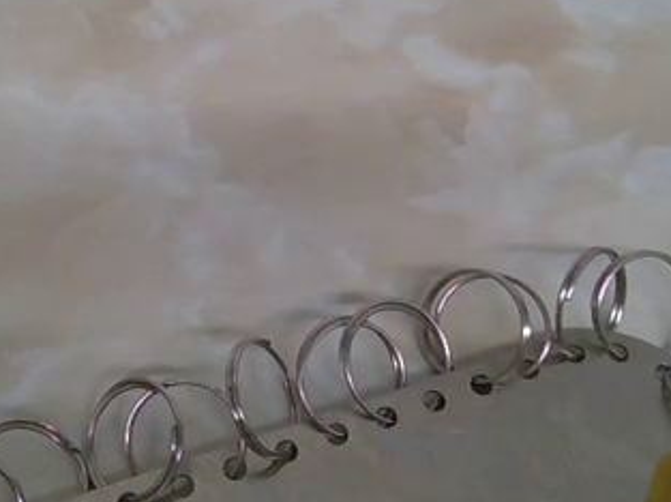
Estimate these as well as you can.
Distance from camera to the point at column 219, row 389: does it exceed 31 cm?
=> nope
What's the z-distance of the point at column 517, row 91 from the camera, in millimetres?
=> Roughly 225 mm from the viewpoint.
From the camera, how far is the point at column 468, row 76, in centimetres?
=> It's 22.7 cm away.
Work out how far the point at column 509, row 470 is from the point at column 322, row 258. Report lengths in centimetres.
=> Somewhere around 5.8 cm.
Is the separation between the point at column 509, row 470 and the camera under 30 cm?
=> yep
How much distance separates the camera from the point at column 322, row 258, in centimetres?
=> About 19.0 cm from the camera.
